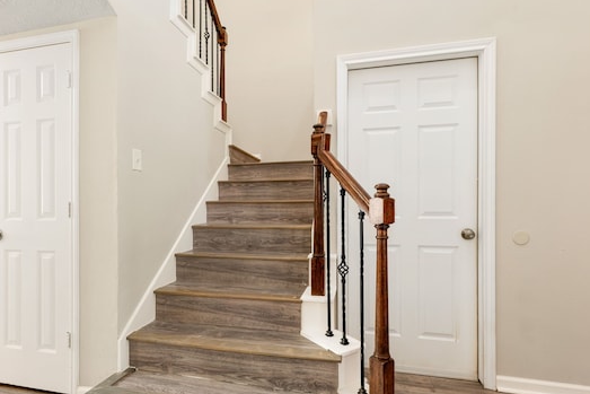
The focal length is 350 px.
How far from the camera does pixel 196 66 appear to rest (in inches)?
114

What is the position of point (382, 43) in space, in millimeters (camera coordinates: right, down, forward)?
(599, -1057, 2476)

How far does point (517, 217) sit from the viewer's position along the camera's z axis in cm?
232

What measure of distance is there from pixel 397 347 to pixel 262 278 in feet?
3.60

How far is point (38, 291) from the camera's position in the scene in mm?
2011

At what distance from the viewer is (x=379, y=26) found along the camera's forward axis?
8.14ft

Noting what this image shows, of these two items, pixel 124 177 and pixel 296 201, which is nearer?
pixel 124 177

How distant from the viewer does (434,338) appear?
2.48 meters

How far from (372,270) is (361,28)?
5.61 ft

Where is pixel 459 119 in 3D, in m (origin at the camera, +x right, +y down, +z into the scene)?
(1.11, -0.53, 2.46)

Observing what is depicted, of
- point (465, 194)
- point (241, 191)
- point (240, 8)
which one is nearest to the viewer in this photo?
point (465, 194)

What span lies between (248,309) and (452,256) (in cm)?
143

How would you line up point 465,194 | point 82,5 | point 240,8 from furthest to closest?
1. point 240,8
2. point 465,194
3. point 82,5

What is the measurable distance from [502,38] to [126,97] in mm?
2370

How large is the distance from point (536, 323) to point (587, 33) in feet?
5.89

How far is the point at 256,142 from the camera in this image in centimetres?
438

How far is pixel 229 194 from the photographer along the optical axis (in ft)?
10.4

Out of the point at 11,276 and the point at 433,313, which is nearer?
the point at 11,276

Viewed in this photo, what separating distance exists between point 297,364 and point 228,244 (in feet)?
3.66

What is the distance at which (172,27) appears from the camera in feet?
8.37

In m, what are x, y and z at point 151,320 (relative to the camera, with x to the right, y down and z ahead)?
(-0.93, 0.79, 2.18)

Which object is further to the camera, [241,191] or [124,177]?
[241,191]

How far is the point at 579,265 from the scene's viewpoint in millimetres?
2253
